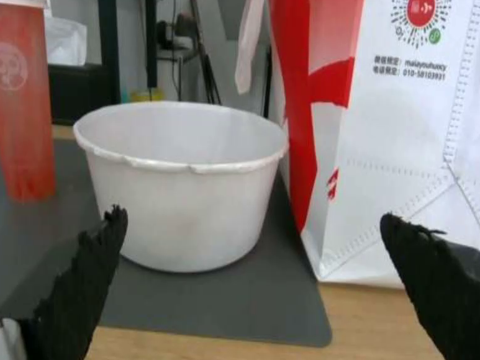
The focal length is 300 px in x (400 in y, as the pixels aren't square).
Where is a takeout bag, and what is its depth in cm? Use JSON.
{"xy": [420, 133], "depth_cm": 25.1}
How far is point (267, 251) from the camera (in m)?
0.347
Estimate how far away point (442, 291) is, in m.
0.091
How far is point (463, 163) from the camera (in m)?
0.257
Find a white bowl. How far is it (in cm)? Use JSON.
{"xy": [182, 179], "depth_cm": 25.2}
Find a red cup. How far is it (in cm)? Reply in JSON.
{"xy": [10, 102], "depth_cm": 34.3}
